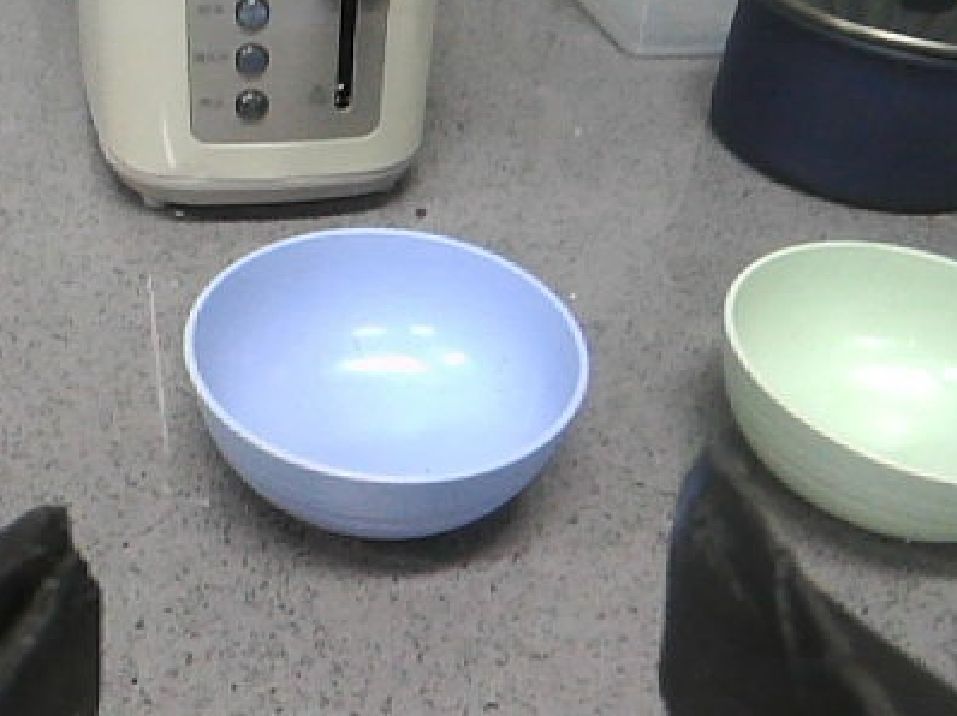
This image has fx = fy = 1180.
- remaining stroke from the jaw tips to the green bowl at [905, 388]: 330 mm
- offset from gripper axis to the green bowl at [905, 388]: 200 mm right, 109 mm down
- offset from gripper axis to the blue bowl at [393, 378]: 1 mm left, 99 mm down
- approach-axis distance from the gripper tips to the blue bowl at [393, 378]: 319 mm
